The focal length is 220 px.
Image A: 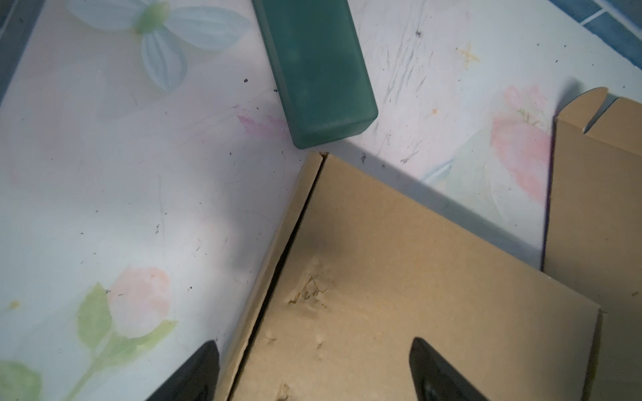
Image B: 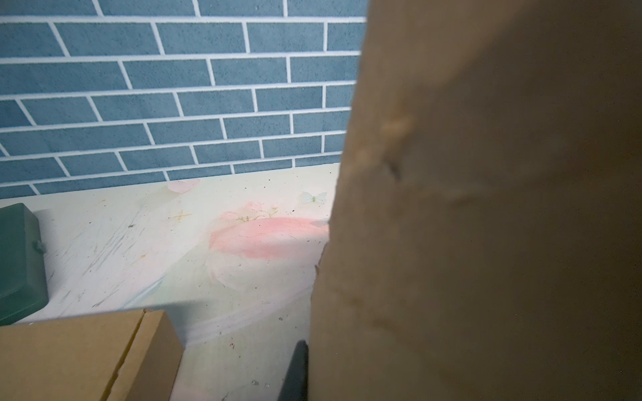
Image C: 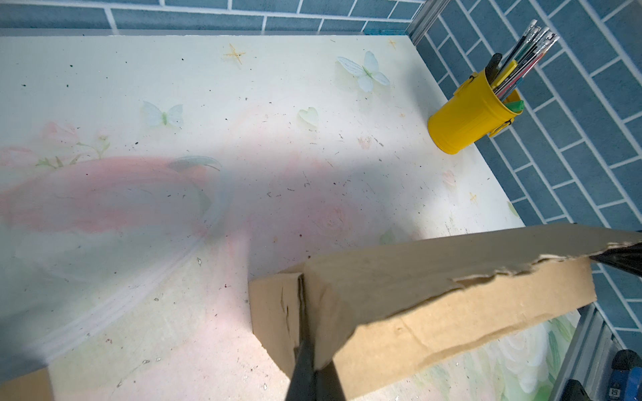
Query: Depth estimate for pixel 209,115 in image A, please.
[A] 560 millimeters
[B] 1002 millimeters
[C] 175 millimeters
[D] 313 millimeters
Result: [C] 175 millimeters
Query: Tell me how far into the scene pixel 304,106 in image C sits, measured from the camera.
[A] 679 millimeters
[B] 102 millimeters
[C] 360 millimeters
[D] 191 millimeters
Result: [C] 360 millimeters
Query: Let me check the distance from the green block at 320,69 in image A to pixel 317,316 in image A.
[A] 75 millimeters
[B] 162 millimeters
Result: [B] 162 millimeters
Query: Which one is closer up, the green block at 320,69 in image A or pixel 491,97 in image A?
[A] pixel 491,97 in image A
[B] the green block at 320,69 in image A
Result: [B] the green block at 320,69 in image A
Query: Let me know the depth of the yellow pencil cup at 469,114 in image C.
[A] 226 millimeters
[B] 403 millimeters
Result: [B] 403 millimeters
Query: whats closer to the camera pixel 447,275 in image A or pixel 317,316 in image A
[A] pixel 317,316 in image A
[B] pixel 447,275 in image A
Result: [A] pixel 317,316 in image A
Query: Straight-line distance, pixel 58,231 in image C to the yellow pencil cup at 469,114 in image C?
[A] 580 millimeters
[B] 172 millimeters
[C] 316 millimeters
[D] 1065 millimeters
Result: [A] 580 millimeters
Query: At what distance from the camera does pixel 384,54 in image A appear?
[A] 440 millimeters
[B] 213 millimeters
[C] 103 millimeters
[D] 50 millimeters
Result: [B] 213 millimeters
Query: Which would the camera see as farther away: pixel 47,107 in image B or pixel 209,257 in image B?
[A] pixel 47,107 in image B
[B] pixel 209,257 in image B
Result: [A] pixel 47,107 in image B
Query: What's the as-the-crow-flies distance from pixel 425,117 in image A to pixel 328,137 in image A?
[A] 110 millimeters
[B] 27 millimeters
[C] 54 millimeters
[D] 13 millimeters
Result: [A] 110 millimeters
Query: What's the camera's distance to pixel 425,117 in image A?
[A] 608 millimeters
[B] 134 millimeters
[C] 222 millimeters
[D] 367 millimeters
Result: [C] 222 millimeters
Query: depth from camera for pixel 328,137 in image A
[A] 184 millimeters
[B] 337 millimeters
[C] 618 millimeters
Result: [A] 184 millimeters
